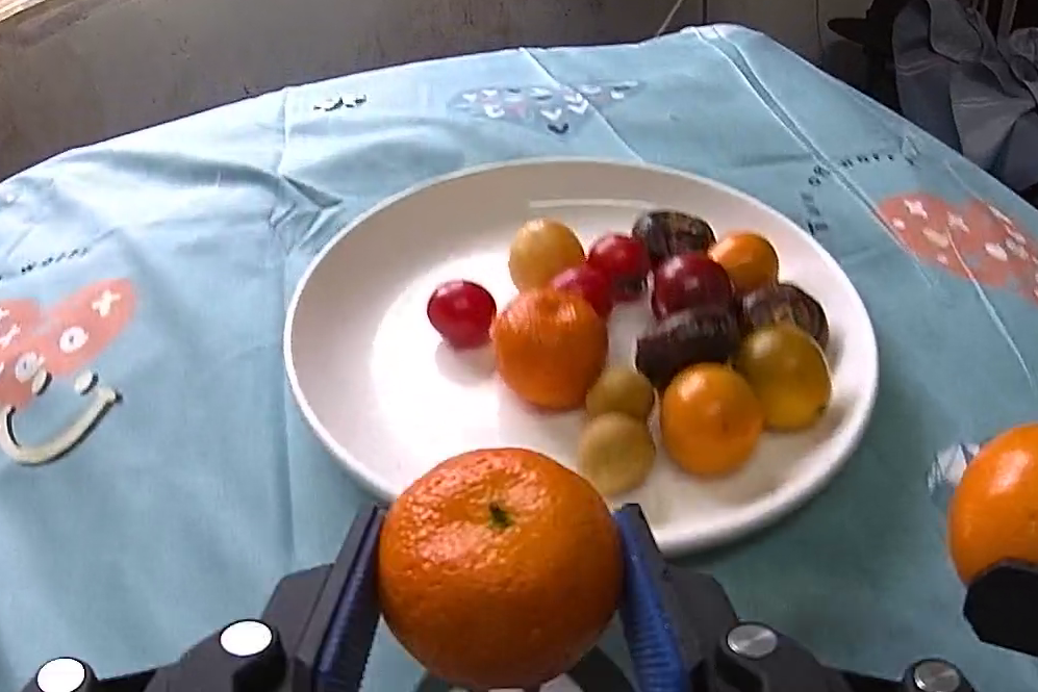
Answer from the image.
When a scanner sweeps this picture from top to bottom, does it reach the dark wrinkled fruit at [684, 340] later than the big orange at [499, 561]?
Answer: no
Applying a synthetic depth-of-field filter focused right near the lens, which would lose more detail, the dark wrinkled fruit at [684, 340] or the big orange at [499, 561]?
Answer: the dark wrinkled fruit
Would the dark wrinkled fruit at [684, 340] get closer to the centre if the camera's view shifted left?
Answer: no
Between the dark wrinkled fruit at [684, 340] and the image centre, which has the larger pixel x-coordinate, the object or the centre?
Answer: the object
With a depth crop keeping only points closer than some threshold, which of the big orange at [499, 561] or the dark wrinkled fruit at [684, 340] could be kept while the other is removed?
Answer: the big orange
If someone viewed this photo upside down, would the big orange at [499, 561] look lower than the dark wrinkled fruit at [684, 340] to them?
Answer: no
